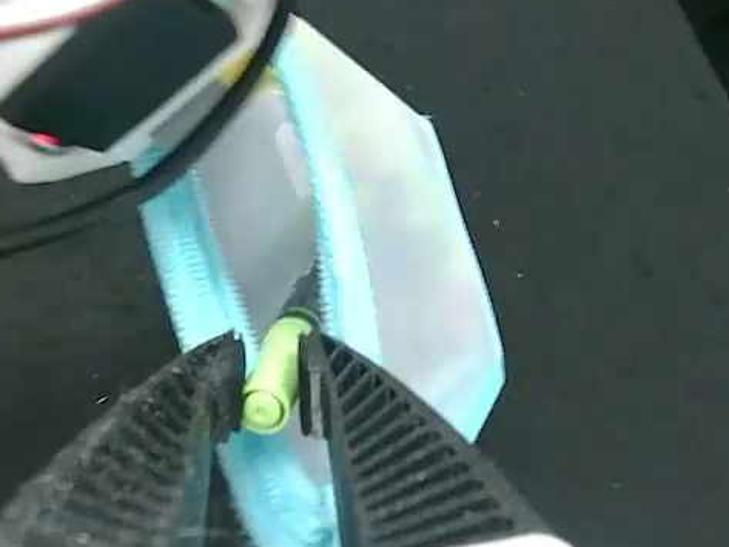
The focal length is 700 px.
Q1. If you stretched a string from pixel (145, 315) straight to pixel (665, 205), how long would it be? Measure in centimeters.
A1. 28.2 cm

Q2. What's the depth to pixel (717, 413)? Measure in centimeters.
A2. 37.2 cm

Q3. How far is pixel (130, 385) from where the picture was taken? Measure in centimeters.
A3. 25.5 cm

